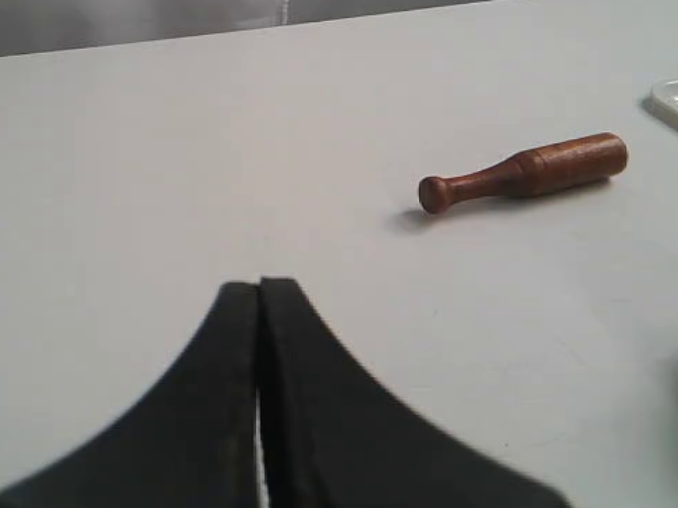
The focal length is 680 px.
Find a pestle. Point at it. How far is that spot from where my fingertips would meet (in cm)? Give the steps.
Where the fingertips would meet: pixel (260, 357), depth ≈ 12.0 cm
Pestle: pixel (525, 173), depth ≈ 40.7 cm
Ahead = object depth - fingertip depth = 40.7 - 12.0 = 28.7 cm
Right of the fingertips ≈ 16.1 cm
Down from the fingertips ≈ -3.3 cm
Total distance = √(ahead² + right² + down²) = √(28.7² + 16.1² + (-3.3)²) = 33.1 cm
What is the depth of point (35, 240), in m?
0.443
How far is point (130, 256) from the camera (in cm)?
41.7
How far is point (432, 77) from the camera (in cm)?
54.8
